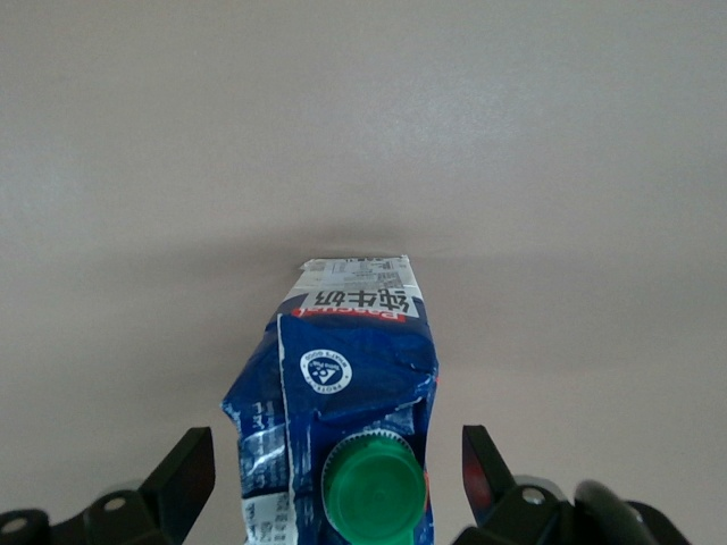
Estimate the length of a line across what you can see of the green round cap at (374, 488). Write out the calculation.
True size ≈ 3.2 cm
Edge pixels: (323, 488), (426, 488)
Size in the image = 426 - 323 = 103 px
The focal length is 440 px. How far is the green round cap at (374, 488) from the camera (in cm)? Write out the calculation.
Distance from the camera = focal length · true size / size in the image = 440 · 3.2 / 103 = 13.7 cm
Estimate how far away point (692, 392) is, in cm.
34.1
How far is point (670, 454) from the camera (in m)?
0.352
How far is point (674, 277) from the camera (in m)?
0.322
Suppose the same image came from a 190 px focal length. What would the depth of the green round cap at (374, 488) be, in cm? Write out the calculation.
Distance from the camera = focal length · true size / size in the image = 190 · 3.2 / 103 = 5.9 cm
